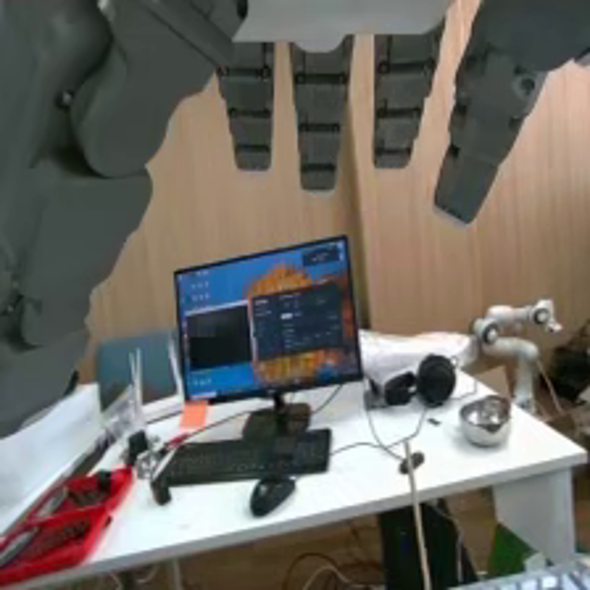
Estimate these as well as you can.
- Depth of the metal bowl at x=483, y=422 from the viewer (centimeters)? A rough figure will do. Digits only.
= 81
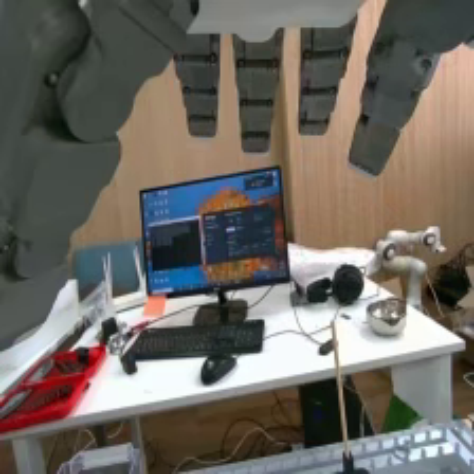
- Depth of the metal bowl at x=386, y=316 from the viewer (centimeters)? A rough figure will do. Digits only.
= 83
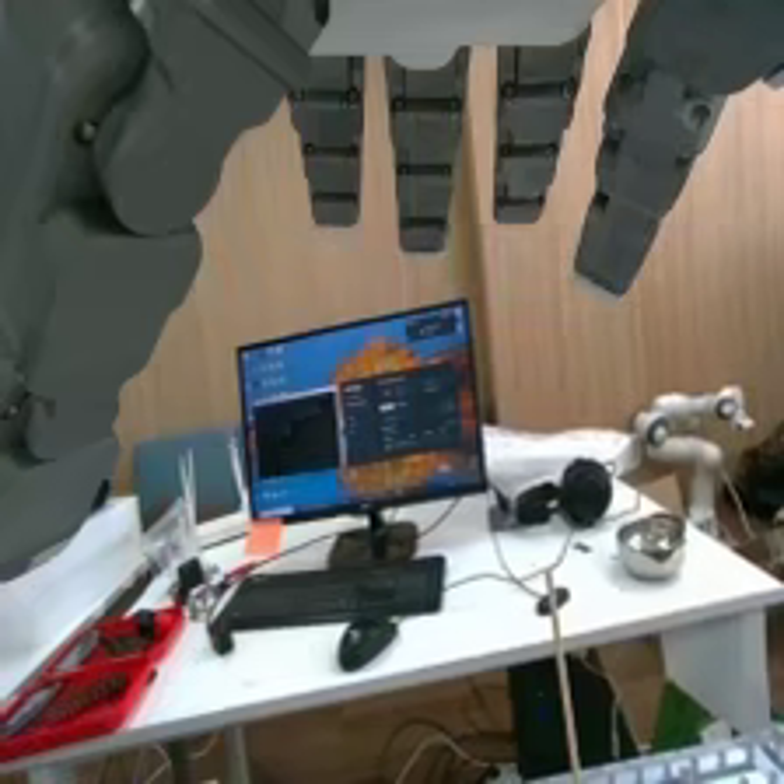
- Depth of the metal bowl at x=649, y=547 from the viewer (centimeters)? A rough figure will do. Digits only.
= 81
